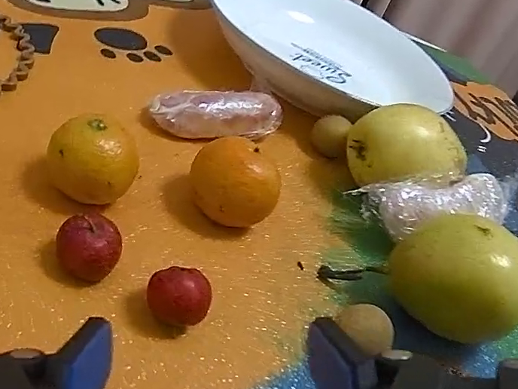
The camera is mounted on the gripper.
- If you listed the objects in the order a Hebrew reader scans a line, which comes last, the small brown round fruit seen at x=367, y=324 or the red fruit seen at x=86, y=242?
- The red fruit
- If the small brown round fruit seen at x=367, y=324 should be pushed toward the red fruit seen at x=86, y=242, do the fingers go on its left or right side in the camera image?
- Right
- If the picture were mirrored top-to-bottom, would the red fruit seen at x=86, y=242 then sit nearer the bottom edge than the small brown round fruit seen at x=367, y=324?
- Yes
